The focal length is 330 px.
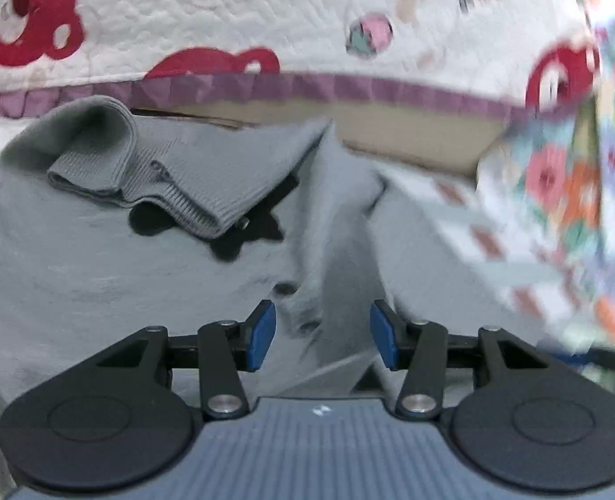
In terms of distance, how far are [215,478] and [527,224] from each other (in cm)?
75.1

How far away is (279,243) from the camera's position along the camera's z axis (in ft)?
1.067

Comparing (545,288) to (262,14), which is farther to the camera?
(545,288)

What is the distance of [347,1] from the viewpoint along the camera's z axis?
36.6cm

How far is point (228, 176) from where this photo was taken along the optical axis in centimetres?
32.8

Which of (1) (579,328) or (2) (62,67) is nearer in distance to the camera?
(2) (62,67)

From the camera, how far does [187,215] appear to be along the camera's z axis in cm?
27.9

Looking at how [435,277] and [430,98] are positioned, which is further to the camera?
[430,98]

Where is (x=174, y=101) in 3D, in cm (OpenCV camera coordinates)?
(-19.7, -21.3, 41.6)

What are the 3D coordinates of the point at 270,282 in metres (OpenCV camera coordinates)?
(-0.032, 0.029, 0.288)

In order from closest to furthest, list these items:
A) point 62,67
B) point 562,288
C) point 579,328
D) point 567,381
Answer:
point 567,381 → point 62,67 → point 579,328 → point 562,288

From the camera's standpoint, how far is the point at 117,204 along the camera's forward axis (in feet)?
0.914

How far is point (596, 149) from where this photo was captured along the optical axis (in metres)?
0.531

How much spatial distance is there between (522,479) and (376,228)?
0.348 meters

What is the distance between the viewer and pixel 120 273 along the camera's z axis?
0.240 meters

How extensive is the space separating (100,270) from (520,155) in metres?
0.776

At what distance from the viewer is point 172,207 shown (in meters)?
0.280

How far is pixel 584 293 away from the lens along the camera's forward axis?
496 millimetres

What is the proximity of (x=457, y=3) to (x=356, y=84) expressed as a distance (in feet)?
0.761

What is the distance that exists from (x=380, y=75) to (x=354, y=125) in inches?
3.93

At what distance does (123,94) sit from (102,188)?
21.5cm

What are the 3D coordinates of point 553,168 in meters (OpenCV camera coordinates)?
(0.578, -0.183, 0.597)

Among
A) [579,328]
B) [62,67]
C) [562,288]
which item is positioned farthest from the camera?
[562,288]
